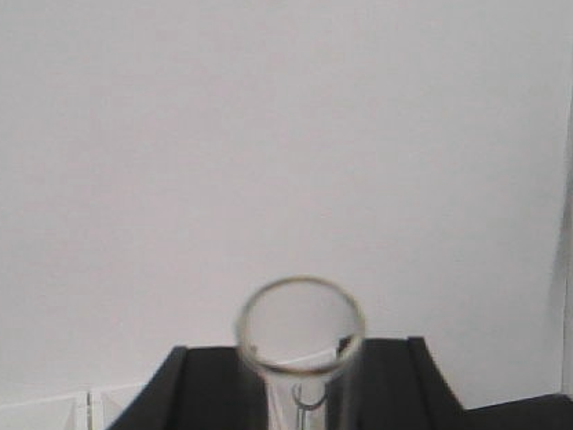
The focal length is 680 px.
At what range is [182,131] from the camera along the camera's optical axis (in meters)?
0.721

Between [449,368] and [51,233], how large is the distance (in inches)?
20.56

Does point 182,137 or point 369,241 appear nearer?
point 182,137

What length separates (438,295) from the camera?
2.808 ft

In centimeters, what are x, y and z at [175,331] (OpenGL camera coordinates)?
(-12.4, -13.0, -75.8)

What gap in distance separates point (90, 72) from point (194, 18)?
0.120 meters

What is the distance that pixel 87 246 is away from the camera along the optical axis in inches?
27.99

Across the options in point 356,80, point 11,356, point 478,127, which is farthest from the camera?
point 478,127

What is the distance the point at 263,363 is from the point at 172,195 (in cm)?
64.4

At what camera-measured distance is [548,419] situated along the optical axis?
34.18 inches

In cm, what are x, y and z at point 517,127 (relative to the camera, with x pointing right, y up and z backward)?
(28.7, 10.9, -84.6)

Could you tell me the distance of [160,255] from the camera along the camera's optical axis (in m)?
0.737

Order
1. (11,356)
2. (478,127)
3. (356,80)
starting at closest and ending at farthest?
(11,356)
(356,80)
(478,127)

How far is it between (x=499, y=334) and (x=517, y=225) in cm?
14.7

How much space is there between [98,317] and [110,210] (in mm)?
117

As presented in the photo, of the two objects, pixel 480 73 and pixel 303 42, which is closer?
pixel 303 42

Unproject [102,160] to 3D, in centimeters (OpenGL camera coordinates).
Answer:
(-18.9, 5.6, -70.1)

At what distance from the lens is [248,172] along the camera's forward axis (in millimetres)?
751

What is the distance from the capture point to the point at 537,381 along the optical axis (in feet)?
3.050

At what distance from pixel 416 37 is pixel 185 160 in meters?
0.302

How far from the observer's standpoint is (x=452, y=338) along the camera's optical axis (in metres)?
0.874

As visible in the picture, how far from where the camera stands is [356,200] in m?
0.797
